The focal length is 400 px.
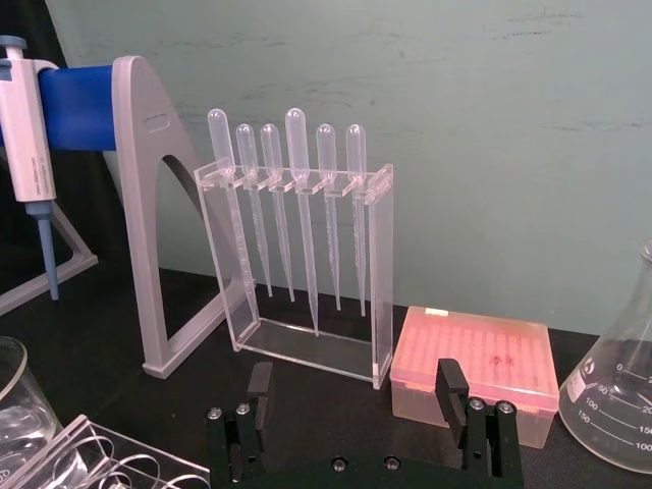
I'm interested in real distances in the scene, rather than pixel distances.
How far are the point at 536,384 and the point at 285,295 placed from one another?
0.288 m

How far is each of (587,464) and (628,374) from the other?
0.072m

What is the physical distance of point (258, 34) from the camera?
2.143ft

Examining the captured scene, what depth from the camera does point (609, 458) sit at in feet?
0.890

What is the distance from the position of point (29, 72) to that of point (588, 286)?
789mm

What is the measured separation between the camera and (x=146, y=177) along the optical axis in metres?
0.331

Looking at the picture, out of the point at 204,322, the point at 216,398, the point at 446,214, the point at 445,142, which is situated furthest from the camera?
the point at 446,214

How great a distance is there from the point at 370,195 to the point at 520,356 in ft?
0.549

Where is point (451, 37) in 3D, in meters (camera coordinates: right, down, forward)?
(0.178, -0.293, 0.560)

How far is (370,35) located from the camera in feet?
1.952

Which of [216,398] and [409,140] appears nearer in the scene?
[216,398]

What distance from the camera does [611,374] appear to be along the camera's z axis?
263mm

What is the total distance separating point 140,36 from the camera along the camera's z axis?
72.8 centimetres

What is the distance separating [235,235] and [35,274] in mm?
407

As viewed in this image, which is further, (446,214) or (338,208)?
(338,208)

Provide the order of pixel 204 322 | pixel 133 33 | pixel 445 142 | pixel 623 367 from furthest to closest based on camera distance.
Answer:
pixel 133 33 > pixel 445 142 > pixel 204 322 > pixel 623 367

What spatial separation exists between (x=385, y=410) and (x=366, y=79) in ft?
1.627

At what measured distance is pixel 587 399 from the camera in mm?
277

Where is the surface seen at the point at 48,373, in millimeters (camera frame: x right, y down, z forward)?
(-278, 129, 399)

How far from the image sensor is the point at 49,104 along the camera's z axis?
0.355 m

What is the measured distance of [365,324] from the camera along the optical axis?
0.428 m

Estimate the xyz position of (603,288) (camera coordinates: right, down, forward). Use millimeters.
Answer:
(458, 72, 653)

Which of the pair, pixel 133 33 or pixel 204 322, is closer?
pixel 204 322
